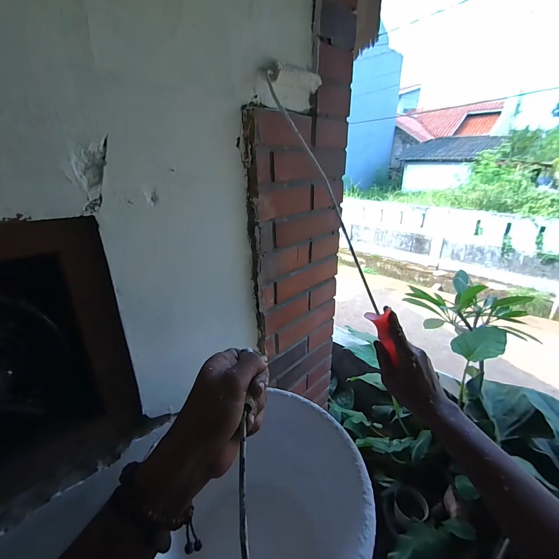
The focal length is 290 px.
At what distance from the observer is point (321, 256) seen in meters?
0.705

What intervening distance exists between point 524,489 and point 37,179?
2.124 ft

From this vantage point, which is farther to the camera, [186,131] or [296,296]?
[296,296]

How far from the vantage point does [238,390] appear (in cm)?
25.8

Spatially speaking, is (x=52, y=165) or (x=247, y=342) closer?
(x=52, y=165)

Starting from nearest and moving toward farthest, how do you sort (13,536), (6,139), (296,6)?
(6,139)
(13,536)
(296,6)

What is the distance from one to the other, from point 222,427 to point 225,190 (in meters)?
0.365

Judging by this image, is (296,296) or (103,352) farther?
(296,296)

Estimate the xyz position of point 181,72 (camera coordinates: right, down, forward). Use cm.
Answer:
(-13.2, -27.8, 39.0)

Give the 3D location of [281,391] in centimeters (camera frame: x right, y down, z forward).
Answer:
(0.3, 19.2, 49.9)

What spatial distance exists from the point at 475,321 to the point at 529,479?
1.205 metres

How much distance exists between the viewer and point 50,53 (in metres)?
0.294

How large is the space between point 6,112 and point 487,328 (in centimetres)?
161.5

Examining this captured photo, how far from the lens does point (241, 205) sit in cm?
51.6

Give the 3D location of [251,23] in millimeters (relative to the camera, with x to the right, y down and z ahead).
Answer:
(-42, -387, 440)

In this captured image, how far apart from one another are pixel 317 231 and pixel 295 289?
14.1 centimetres

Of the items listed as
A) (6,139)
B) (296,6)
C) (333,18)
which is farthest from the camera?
(333,18)

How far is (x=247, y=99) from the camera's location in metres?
0.469

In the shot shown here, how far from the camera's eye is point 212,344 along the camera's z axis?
1.796ft

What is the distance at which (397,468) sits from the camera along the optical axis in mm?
1534

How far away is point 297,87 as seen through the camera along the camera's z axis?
1.708 feet

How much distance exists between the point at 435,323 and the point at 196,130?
1728mm

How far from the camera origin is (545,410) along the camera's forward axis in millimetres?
1016
